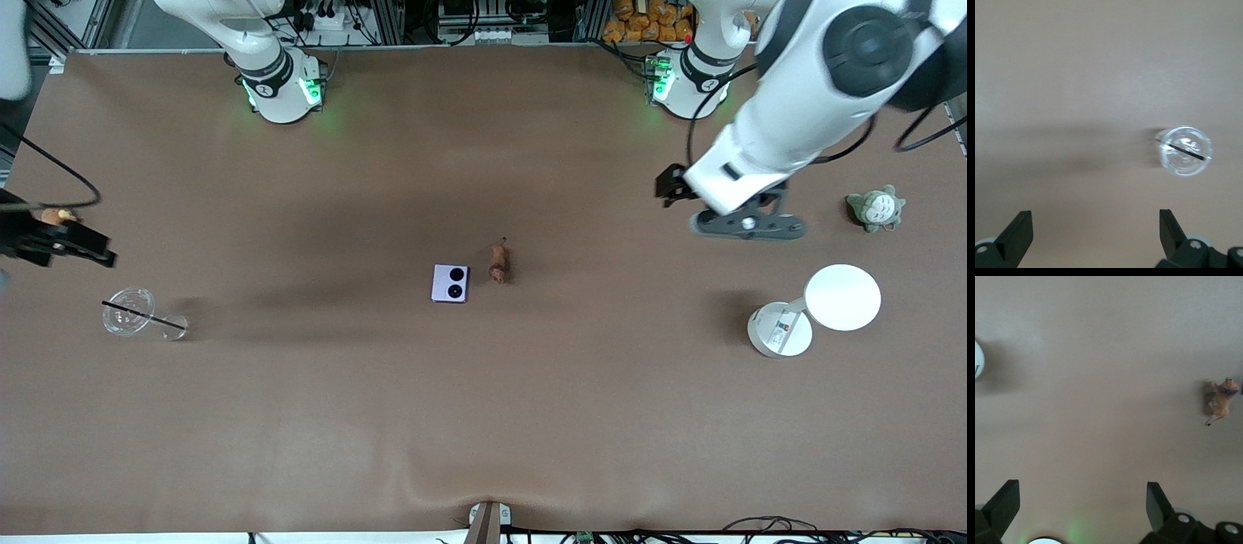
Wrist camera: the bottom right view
The lion statue near (1221, 400) sits 43.5 centimeters from the gripper's fingertips.
